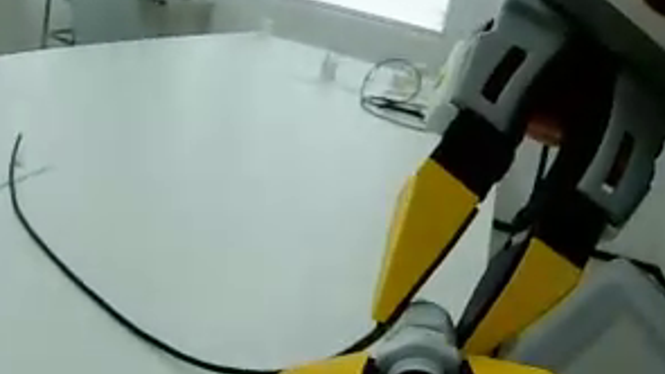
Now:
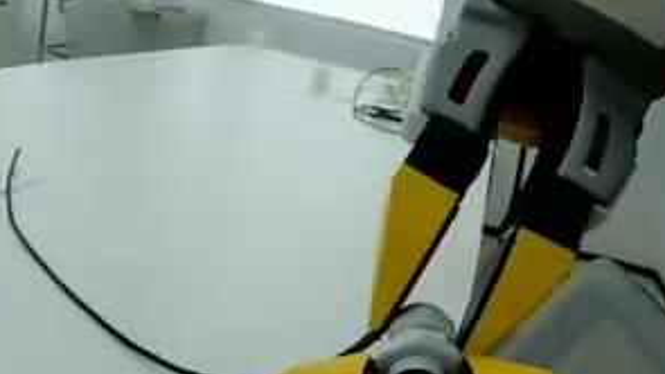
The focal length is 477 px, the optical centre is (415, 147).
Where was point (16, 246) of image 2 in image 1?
[23, 236]
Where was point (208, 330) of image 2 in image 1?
[219, 323]
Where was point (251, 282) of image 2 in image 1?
[262, 275]
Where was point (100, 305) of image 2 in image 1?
[108, 297]
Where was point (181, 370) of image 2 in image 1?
[192, 365]
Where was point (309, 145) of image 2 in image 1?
[318, 135]
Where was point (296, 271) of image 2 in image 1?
[307, 264]
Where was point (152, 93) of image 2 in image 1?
[159, 80]
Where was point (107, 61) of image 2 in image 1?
[113, 48]
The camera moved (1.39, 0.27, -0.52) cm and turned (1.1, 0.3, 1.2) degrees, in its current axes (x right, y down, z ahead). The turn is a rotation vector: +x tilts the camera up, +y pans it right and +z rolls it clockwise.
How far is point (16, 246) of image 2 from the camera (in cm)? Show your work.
In image 1: (23, 236)
Lens distortion: too large to triangulate
Estimated depth ≈ 36.5 cm
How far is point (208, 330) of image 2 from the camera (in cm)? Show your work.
In image 1: (219, 323)
Lens distortion: too large to triangulate
Estimated depth ≈ 37.6 cm
